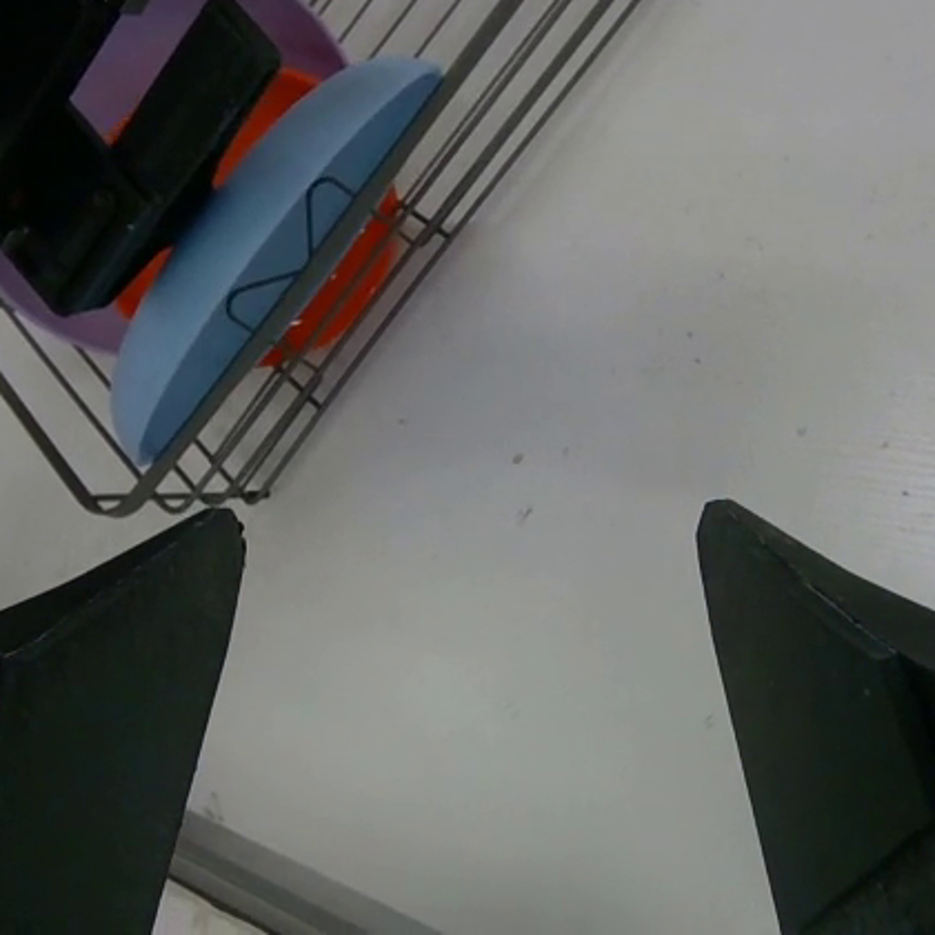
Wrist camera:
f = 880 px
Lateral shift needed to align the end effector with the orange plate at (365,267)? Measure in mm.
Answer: left: 60 mm
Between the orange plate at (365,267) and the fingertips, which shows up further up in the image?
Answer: the orange plate at (365,267)
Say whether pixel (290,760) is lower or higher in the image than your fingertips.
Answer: lower
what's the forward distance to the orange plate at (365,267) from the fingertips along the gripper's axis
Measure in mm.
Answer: roughly 251 mm
